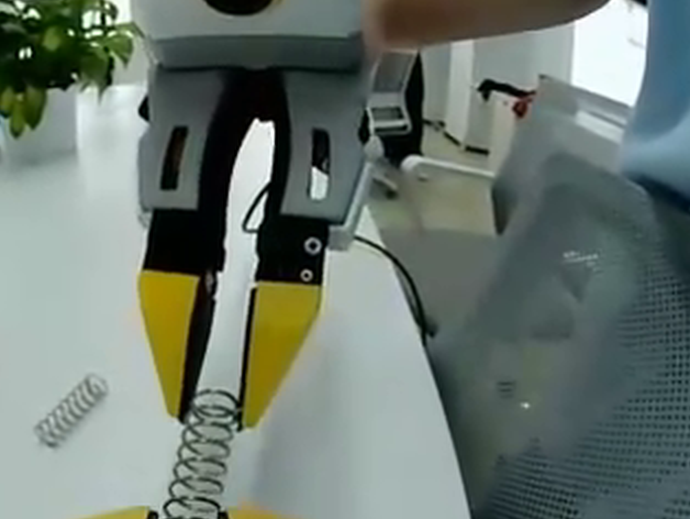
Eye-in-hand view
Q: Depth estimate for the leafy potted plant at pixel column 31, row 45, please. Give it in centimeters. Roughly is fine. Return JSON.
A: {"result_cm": 55}
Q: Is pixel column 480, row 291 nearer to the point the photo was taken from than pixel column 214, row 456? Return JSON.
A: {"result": false}
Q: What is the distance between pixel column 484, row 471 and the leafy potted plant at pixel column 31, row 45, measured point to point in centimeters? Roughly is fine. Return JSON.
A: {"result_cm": 78}
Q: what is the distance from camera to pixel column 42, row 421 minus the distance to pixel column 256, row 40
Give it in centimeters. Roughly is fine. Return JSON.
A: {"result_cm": 5}
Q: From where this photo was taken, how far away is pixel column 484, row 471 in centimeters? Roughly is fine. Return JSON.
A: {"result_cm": 26}
